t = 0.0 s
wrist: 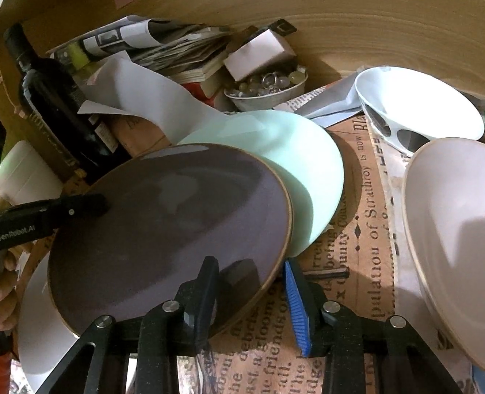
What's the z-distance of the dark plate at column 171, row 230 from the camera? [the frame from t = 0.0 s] roughly 17.0 cm
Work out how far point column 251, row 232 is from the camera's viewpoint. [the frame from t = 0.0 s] roughly 14.6 cm
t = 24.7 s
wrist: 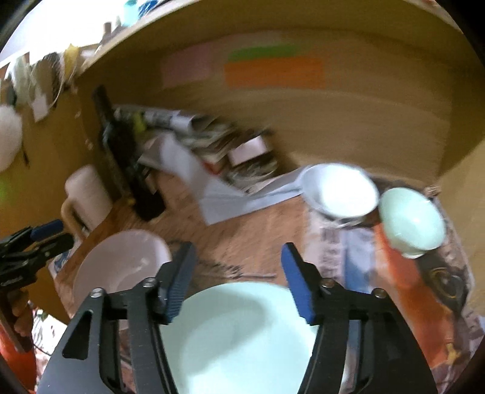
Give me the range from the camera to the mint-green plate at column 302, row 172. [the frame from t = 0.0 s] roughly 18.8 cm
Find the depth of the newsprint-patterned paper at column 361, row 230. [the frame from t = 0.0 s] roughly 14.2 cm
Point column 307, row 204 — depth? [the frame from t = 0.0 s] roughly 16.3 cm
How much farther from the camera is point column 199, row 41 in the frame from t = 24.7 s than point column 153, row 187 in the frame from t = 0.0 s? 9.2 cm
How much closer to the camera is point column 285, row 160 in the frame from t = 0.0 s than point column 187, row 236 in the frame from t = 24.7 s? 10.4 cm
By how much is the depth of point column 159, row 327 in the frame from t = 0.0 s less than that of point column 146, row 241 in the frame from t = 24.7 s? 18.1 cm
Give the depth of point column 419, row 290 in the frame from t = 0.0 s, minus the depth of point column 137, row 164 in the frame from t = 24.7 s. -20.9 cm
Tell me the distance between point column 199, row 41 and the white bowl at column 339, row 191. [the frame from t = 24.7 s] roughly 44.2 cm
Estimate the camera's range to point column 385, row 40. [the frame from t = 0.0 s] roughly 19.7 cm
